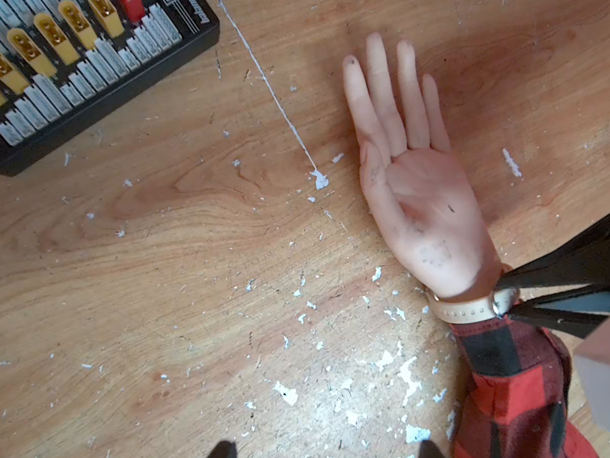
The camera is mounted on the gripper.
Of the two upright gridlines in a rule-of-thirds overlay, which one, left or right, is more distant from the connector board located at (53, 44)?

right

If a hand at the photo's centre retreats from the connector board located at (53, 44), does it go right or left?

right

